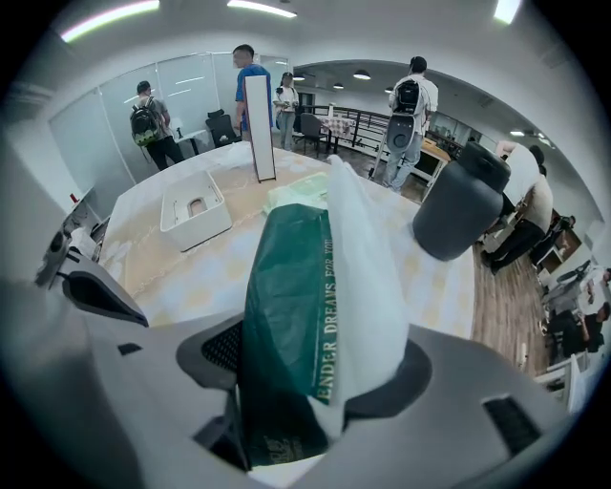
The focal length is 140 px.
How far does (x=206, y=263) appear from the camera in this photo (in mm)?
216

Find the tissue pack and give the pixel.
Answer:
(309, 297)

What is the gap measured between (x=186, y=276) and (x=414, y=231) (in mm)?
449

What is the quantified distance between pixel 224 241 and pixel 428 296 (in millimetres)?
371

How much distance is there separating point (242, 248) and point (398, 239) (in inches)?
12.04

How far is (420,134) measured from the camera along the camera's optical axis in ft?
3.62

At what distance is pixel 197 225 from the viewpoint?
21.2 cm

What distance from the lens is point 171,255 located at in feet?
0.72

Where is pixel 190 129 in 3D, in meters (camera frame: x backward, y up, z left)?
(-1.929, 2.172, 2.201)

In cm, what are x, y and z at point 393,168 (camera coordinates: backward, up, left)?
(-159.6, 95.4, -117.6)

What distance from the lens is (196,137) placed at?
172.7 cm

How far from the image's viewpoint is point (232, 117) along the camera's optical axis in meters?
2.44

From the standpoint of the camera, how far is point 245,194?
350mm

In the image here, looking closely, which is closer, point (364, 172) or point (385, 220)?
point (385, 220)

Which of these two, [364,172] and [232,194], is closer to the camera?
[232,194]

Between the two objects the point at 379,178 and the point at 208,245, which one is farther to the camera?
the point at 379,178

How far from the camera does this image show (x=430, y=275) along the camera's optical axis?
214mm

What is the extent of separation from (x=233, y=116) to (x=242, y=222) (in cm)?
378.0
